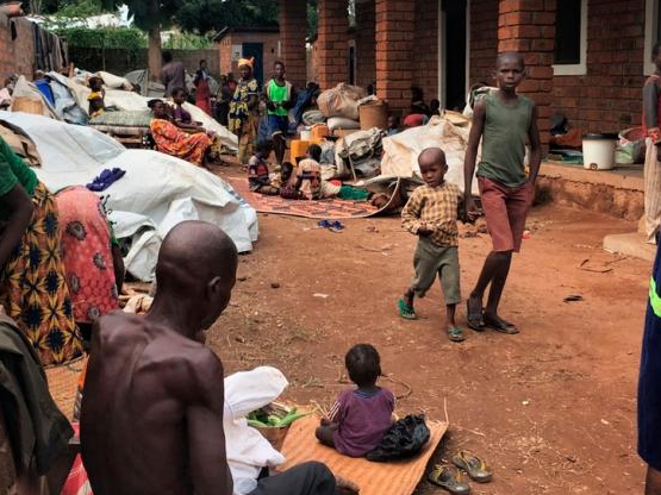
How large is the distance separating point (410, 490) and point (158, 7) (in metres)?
19.2

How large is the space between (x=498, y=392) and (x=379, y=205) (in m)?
5.10

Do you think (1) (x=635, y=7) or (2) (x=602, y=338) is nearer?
(2) (x=602, y=338)

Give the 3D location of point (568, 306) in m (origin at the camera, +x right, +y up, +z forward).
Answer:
(1.60, -0.40, 5.92)

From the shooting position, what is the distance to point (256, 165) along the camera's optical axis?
36.5 feet

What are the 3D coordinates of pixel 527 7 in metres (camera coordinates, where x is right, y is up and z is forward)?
(1.96, 2.40, 8.75)

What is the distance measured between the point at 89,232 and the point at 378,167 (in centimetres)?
652

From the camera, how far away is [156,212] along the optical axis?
23.9 ft

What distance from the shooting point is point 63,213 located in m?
4.72

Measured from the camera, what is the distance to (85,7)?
114ft

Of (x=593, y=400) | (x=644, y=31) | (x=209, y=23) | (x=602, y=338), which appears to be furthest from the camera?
(x=209, y=23)

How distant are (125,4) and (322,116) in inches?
370

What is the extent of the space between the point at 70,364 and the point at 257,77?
23206mm

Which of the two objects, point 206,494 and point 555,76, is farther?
point 555,76

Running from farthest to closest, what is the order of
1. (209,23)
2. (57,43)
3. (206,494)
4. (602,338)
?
(209,23) → (57,43) → (602,338) → (206,494)

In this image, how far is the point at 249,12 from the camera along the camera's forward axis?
98.6 ft

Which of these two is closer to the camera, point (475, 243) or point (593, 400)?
point (593, 400)

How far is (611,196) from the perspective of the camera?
8386mm

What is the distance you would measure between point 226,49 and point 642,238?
69.0ft

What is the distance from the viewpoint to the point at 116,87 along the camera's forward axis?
17.6 m

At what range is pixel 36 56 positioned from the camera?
628 inches

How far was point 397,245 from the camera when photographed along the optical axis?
26.0ft

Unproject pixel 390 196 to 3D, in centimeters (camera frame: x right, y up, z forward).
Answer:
(64, 55, 946)
